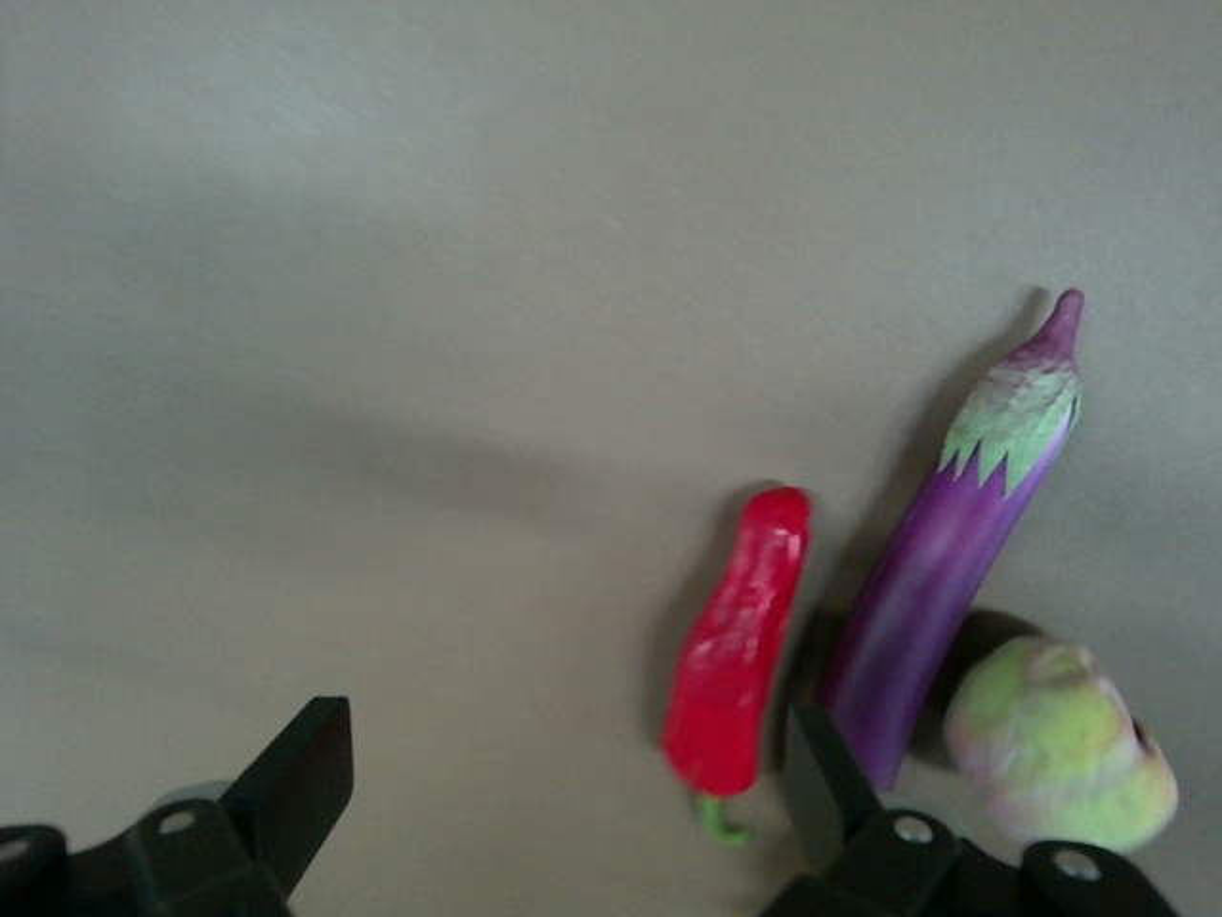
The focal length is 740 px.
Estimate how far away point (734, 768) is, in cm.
30.2
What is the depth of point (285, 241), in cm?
29.7
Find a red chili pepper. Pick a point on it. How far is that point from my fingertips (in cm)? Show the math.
Where the fingertips would meet: pixel (570, 746), depth ≈ 16.4 cm
Red chili pepper: pixel (722, 677), depth ≈ 29.2 cm
Ahead = object depth - fingertip depth = 29.2 - 16.4 = 12.8 cm
Right of the fingertips ≈ 5.2 cm
Down from the fingertips ≈ 2.1 cm
Total distance = √(ahead² + right² + down²) = √(12.8² + 5.2² + 2.1²) = 14.0 cm
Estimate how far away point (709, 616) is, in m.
0.294
